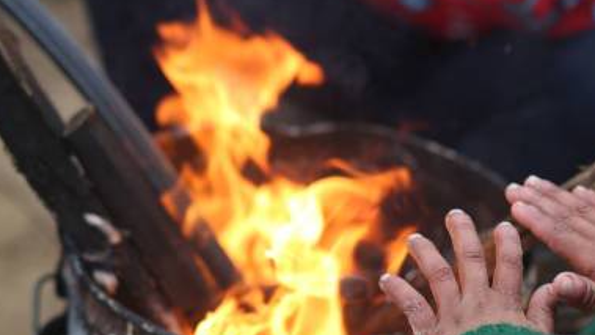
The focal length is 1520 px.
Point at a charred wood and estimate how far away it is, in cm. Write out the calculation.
Location: (142, 216)
Edge pixels: (76, 115), (204, 312)
Apparent span = √((204 - 76)² + (312 - 115)²) = 235 px
True span ≈ 19.5 cm
Distance from the camera = focal length × true span / apparent span = 1520 × 19.5 / 235 = 126.1 cm
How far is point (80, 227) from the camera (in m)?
1.244
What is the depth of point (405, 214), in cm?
145.1
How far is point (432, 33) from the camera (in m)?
1.732
